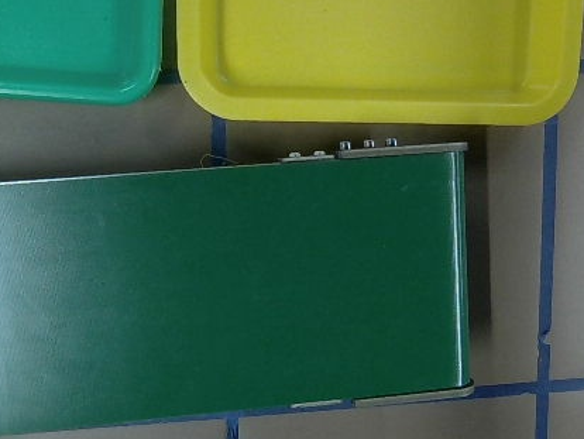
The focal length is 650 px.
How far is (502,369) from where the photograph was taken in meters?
0.487

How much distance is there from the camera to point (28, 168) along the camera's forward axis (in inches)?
17.47

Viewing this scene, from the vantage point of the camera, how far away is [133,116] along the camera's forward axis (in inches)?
17.52

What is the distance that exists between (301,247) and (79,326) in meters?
0.139

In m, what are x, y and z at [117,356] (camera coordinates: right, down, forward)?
(-0.104, 0.082, 0.392)

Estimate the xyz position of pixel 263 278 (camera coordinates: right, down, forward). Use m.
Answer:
(-0.017, 0.036, 0.394)

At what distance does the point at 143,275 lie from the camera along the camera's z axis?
1.275 ft

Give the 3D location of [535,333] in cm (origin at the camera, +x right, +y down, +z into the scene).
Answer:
(18.4, 8.7, 48.6)

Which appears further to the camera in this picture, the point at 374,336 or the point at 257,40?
the point at 257,40

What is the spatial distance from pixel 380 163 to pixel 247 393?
6.39 inches

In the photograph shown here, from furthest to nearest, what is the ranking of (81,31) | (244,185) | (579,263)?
1. (579,263)
2. (81,31)
3. (244,185)

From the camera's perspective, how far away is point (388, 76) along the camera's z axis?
45.4 centimetres

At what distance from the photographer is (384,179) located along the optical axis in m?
0.393

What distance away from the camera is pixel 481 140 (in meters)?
0.465

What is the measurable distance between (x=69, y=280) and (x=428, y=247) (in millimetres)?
215

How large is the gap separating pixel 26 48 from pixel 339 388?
29.7 cm

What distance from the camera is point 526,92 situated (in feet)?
1.476

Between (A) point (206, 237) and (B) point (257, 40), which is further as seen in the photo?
(B) point (257, 40)

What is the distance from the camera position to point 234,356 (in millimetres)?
397

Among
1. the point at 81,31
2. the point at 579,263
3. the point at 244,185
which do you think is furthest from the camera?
the point at 579,263

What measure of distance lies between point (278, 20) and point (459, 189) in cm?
16.6

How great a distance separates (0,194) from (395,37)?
27.2cm

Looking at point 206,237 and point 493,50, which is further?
point 493,50
